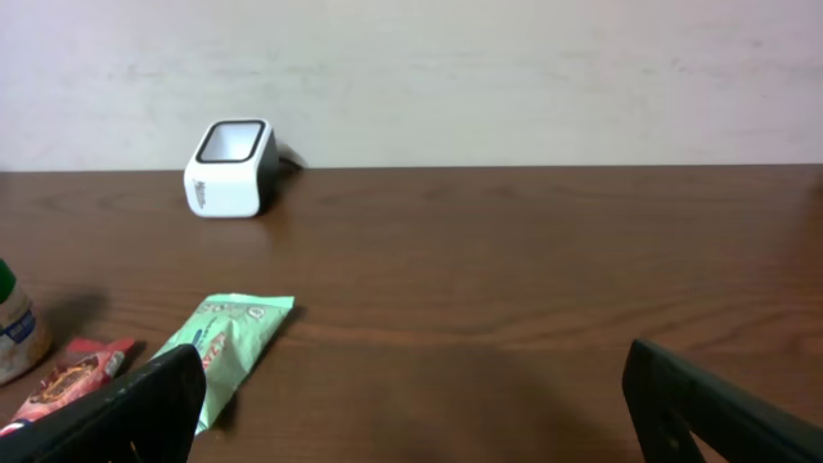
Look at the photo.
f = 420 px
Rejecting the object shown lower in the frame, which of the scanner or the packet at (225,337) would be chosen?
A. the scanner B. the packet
A
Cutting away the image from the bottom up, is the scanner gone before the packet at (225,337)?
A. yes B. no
B
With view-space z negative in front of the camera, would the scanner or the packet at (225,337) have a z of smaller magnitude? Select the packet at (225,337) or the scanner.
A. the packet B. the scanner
A
